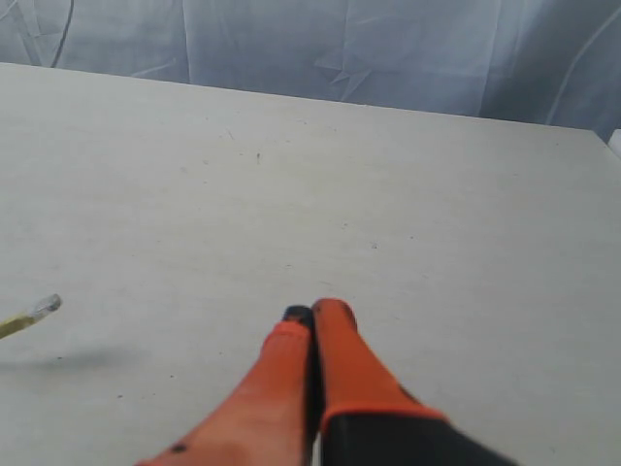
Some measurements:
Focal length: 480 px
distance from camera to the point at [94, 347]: 31.2 cm
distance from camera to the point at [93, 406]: 28.0 cm
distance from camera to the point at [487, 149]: 58.9 cm
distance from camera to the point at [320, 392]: 10.4 cm
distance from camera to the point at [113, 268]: 37.0 cm
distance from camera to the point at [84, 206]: 42.8 cm
